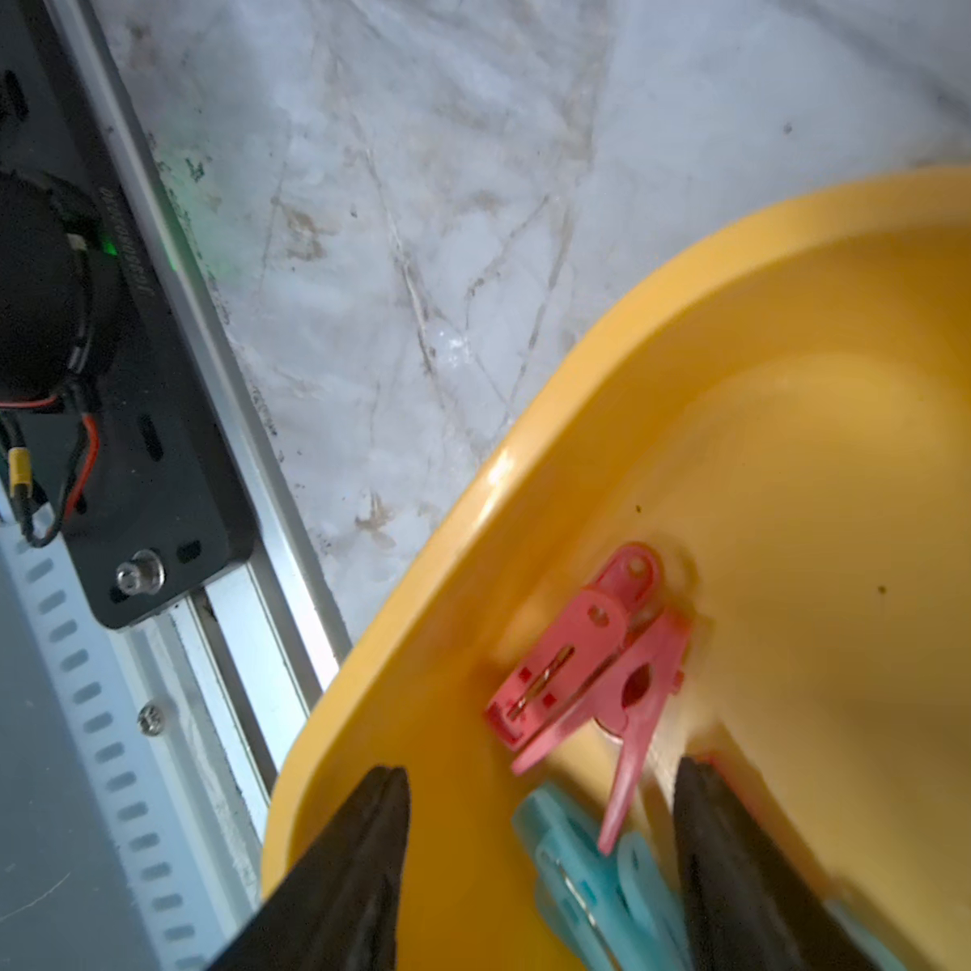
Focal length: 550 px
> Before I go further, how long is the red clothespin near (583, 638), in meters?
0.057 m, roughly.
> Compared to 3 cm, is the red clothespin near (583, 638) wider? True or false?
False.
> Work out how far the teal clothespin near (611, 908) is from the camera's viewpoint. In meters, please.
The camera is 0.124 m from the teal clothespin near (611, 908).
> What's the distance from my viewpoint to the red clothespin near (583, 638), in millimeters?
126 mm.
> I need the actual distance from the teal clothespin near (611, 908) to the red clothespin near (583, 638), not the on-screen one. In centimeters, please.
Around 5.7 cm.
